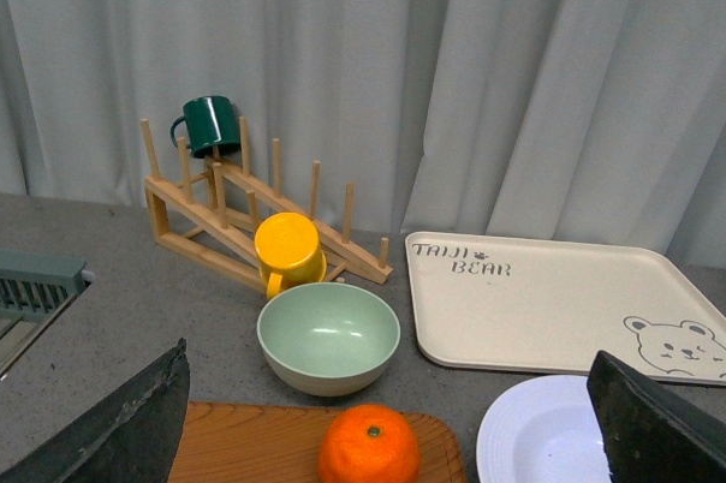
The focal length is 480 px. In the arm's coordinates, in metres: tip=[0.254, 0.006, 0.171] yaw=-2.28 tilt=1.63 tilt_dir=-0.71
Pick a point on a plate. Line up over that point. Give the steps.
Plate: at (546, 475)
Where the gripper would land: below the image
Gap right in the image ≈ 0.169 m
Gap up in the image ≈ 0.196 m
Image right, in the arm's axes = (cos(yaw), sin(yaw)) = (cos(-2.28), sin(-2.28)) = (-0.651, -0.759)
Image up, in the arm's axes = (-sin(yaw), cos(yaw)) = (0.759, -0.651)
Move = gap right × image right + gap up × image up = 0.169 × (-0.651, -0.759) + 0.196 × (0.759, -0.651) = (0.039, -0.256) m
New position = tip + move = (0.254, 0.006) + (0.039, -0.256) = (0.293, -0.250) m
Length of the move = √(0.039² + (-0.256)²) = 0.259 m
Lined up to begin with (within 0.02 m)? 0.259 ≥ 0.02, so no
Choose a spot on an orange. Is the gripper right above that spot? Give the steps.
Orange: at (368, 459)
Where the gripper would land: below the image
Gap right in the image ≈ 0.014 m
Gap up in the image ≈ 0.149 m
Image right, in the arm's axes = (cos(yaw), sin(yaw)) = (cos(-2.28), sin(-2.28)) = (-0.651, -0.759)
Image up, in the arm's axes = (-sin(yaw), cos(yaw)) = (0.759, -0.651)
Move = gap right × image right + gap up × image up = 0.014 × (-0.651, -0.759) + 0.149 × (0.759, -0.651) = (0.104, -0.108) m
New position = tip + move = (0.254, 0.006) + (0.104, -0.108) = (0.358, -0.102) m
Length of the move = √(0.104² + (-0.108)²) = 0.150 m
Lined up (within 0.02 m)? 0.150 ≥ 0.02, so no
